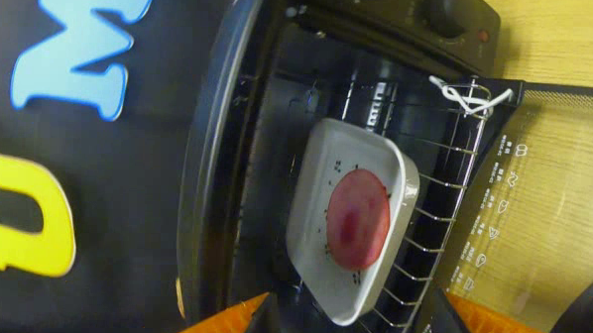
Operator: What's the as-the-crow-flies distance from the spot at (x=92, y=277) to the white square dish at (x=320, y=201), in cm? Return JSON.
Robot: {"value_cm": 65.6}
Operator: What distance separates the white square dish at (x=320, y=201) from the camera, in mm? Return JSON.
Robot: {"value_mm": 274}
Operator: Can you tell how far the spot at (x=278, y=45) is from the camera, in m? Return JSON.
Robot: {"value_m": 0.143}
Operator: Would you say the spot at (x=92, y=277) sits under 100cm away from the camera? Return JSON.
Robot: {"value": true}
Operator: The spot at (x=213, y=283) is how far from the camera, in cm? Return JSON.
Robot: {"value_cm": 16.1}
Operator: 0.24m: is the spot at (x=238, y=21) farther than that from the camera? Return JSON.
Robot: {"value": false}
